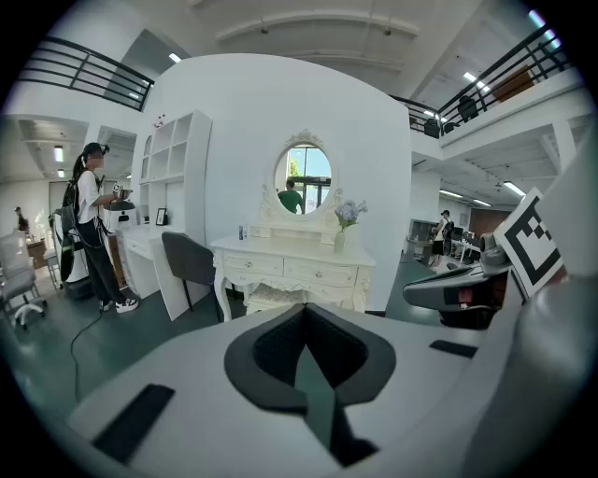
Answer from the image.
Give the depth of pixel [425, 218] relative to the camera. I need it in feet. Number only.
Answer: 12.4
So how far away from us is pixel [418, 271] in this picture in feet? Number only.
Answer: 8.0
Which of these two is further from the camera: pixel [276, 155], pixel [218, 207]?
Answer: pixel [218, 207]
